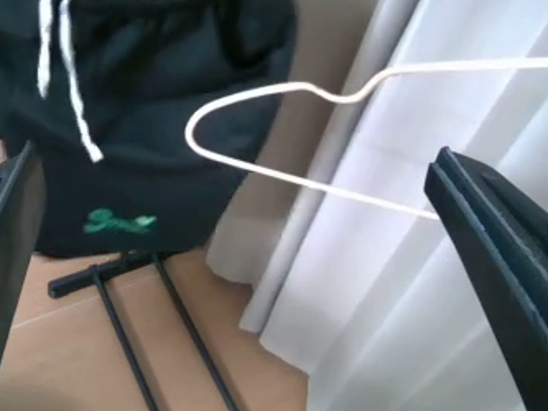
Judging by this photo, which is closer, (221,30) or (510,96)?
(221,30)

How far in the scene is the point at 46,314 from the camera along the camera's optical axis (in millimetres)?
1269

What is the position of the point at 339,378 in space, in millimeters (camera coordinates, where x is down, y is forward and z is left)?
(344, 1095, -127)

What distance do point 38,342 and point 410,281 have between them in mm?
887

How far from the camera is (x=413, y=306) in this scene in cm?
84.9

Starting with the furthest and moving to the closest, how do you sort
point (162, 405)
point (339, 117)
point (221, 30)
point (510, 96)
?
point (162, 405) > point (339, 117) > point (510, 96) > point (221, 30)

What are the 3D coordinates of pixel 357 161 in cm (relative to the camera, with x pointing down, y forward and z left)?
(-6.3, 79.7, -11.8)

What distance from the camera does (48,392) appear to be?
1.164 metres

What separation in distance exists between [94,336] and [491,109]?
102.3 centimetres

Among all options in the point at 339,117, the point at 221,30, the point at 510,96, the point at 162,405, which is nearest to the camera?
the point at 221,30

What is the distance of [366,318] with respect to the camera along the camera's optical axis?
38.64 inches

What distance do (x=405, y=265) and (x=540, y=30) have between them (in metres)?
0.391

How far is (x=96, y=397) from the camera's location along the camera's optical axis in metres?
1.182

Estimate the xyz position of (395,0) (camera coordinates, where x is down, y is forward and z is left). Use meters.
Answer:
(-0.249, 0.667, -0.146)

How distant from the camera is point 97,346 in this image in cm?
125.5

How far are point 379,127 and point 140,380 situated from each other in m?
0.826

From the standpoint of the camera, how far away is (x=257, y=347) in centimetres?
133.9

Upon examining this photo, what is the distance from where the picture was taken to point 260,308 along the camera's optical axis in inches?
49.41

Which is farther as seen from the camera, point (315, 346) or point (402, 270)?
point (315, 346)

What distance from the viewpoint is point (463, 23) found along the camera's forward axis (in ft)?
2.019

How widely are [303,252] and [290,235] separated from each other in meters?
0.040

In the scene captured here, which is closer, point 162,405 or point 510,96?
point 510,96

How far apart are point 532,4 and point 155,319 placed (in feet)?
3.485
